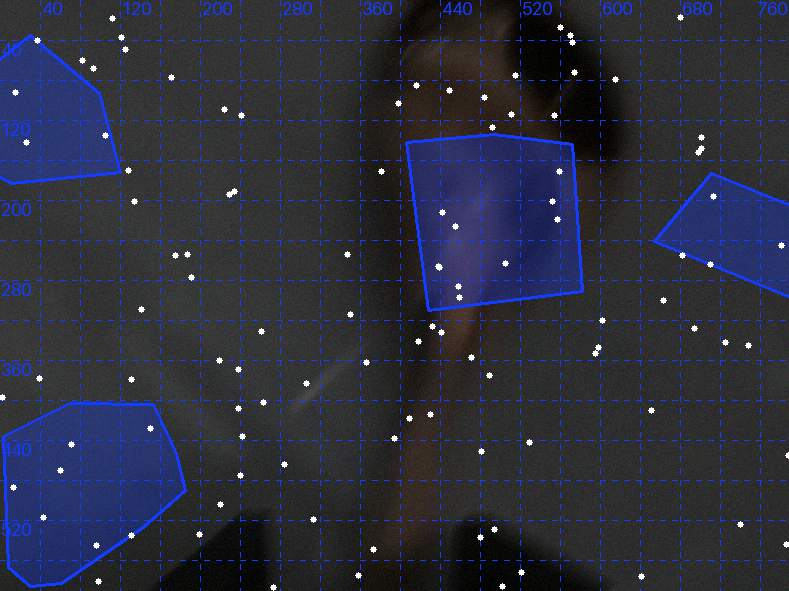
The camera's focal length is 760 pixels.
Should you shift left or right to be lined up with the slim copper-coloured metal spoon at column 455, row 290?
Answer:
Right.
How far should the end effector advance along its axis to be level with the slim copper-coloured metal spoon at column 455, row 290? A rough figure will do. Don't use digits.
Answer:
Sixteen millimetres.
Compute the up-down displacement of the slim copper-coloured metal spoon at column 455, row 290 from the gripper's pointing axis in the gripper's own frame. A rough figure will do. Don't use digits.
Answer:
Thirty-three millimetres up.
